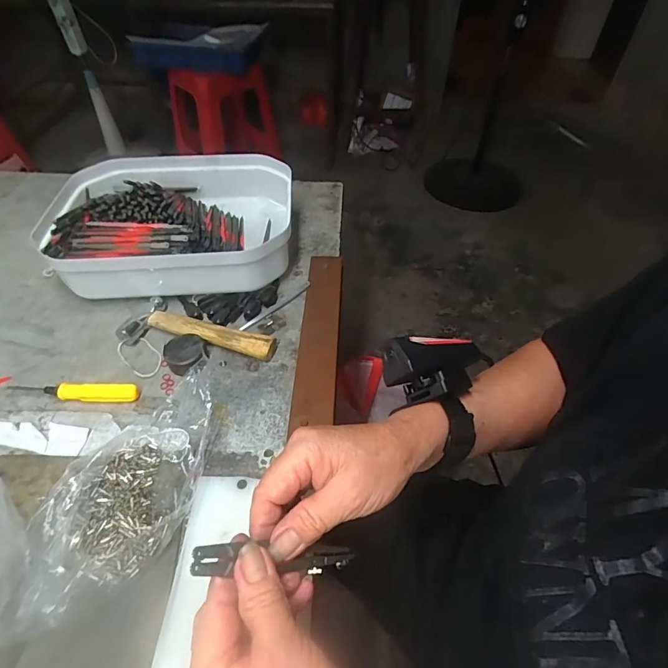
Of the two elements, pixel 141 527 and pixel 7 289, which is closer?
pixel 141 527

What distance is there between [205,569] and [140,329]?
0.29 m

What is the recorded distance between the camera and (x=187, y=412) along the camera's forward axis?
379 millimetres

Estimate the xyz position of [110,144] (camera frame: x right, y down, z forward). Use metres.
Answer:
(-1.110, -0.940, 2.102)

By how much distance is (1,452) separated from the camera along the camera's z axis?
13.98 inches

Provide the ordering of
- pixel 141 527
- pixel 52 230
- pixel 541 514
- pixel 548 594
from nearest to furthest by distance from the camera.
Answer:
pixel 548 594 → pixel 541 514 → pixel 141 527 → pixel 52 230

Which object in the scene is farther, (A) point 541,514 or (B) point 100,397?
(B) point 100,397

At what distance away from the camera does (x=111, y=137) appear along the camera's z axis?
2104 mm

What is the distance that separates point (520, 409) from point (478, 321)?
1.14m

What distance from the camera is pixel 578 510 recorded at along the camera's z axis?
21.0 centimetres

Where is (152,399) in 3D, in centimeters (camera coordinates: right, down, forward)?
(-16.8, 6.0, 39.2)

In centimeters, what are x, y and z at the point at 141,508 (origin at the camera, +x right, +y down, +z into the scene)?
(-14.4, 13.1, 31.6)

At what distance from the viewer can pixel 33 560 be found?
0.890ft

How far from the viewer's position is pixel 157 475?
1.106ft

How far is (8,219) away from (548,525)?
2.368 feet

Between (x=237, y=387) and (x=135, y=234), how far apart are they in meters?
0.22

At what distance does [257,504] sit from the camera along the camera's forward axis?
0.24m

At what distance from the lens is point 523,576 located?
22.2cm

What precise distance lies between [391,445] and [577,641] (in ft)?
0.40

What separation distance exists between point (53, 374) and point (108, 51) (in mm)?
2074

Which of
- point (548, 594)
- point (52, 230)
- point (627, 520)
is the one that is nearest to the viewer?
point (627, 520)

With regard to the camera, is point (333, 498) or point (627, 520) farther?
point (333, 498)

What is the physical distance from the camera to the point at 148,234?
466 mm
